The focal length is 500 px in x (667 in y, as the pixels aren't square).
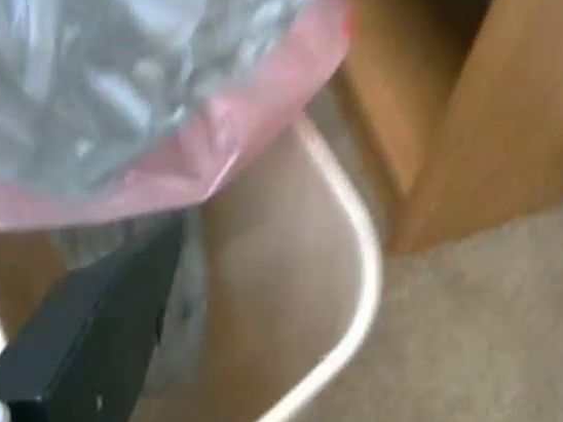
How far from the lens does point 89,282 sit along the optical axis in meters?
0.099

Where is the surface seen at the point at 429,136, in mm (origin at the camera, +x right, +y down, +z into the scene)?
(172, -65, 559)

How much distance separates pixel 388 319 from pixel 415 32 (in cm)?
29.4

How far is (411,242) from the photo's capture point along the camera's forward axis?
565 millimetres

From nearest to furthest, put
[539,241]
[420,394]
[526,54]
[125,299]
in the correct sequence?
[125,299] < [526,54] < [420,394] < [539,241]

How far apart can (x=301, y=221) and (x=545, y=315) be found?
43.7 cm

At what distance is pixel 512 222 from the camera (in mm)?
637

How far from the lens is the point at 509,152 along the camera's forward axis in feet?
1.690

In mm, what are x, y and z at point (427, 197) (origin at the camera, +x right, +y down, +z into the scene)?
(154, -10, 511)

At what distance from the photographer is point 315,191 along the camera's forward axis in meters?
0.254

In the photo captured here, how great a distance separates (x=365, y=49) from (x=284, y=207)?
0.368m

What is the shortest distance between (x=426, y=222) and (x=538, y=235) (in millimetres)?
205

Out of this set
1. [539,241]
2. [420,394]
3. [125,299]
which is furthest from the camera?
[539,241]

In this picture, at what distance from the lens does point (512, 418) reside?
50.5cm

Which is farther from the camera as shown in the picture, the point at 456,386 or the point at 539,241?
the point at 539,241

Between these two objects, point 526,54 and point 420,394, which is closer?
point 526,54

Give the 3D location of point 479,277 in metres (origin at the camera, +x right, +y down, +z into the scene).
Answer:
(0.241, 0.062, 0.588)

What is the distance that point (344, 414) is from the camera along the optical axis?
0.498 m

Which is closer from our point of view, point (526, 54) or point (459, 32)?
point (526, 54)

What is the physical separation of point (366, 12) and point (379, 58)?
0.068 meters

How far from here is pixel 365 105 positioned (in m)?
0.572

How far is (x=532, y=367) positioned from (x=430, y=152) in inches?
8.97

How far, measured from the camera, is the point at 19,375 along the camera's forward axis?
8.2 centimetres
